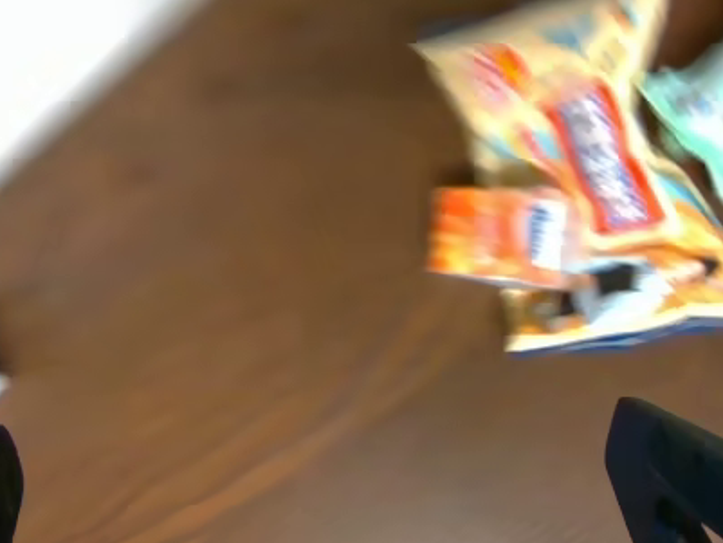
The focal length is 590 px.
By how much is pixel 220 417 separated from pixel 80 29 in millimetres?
290

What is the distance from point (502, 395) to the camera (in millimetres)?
366

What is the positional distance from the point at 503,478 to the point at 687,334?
13.2 centimetres

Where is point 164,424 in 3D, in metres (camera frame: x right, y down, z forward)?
(-0.140, 0.109, 0.408)

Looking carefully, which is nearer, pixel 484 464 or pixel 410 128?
pixel 484 464

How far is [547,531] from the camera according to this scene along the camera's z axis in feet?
1.149

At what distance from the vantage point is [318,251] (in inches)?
15.88

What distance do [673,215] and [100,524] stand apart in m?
0.416

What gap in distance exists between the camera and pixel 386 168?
1.317ft

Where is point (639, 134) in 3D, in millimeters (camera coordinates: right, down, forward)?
(145, -72, 322)

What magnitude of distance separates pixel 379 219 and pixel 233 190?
0.112m

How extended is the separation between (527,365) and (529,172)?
115mm

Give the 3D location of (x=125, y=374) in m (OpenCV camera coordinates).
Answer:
(-0.175, 0.076, 0.419)

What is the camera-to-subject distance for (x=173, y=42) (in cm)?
45.1

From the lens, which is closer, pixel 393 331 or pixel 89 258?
pixel 393 331

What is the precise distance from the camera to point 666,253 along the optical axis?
0.324 metres

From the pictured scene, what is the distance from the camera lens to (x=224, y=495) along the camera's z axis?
392 mm

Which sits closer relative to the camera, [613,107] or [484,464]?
[613,107]

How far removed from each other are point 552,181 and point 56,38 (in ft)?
1.118

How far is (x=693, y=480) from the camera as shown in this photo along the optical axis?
79mm

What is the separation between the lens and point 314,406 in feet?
1.275

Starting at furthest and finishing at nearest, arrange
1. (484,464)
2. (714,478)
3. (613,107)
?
(484,464)
(613,107)
(714,478)

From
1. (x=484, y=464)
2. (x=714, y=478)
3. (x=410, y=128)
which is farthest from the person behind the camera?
(x=410, y=128)
